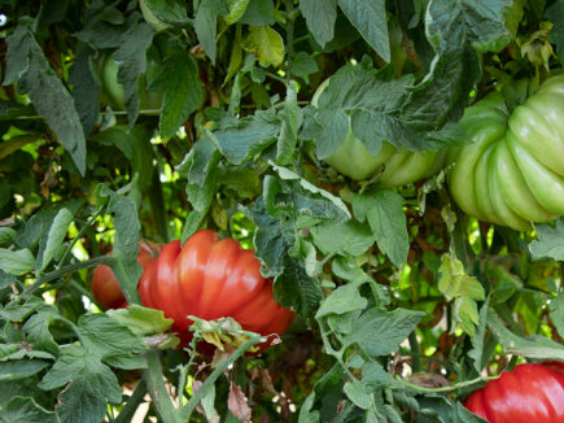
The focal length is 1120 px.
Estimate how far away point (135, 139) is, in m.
0.787
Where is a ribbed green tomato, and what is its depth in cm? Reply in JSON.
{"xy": [532, 157], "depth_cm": 69.7}
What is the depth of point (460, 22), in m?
0.591
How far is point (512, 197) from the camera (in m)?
0.708
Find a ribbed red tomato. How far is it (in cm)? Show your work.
Pixel: (213, 286)
Endpoints: (148, 266), (293, 313)
Apparent span = sqrt((293 - 148)^2 + (313 - 266)^2) = 152 px
Physical span: about 9.7 cm
Distance = focal length * physical span / apparent span = 1120 * 9.7 / 152 = 71.5 cm
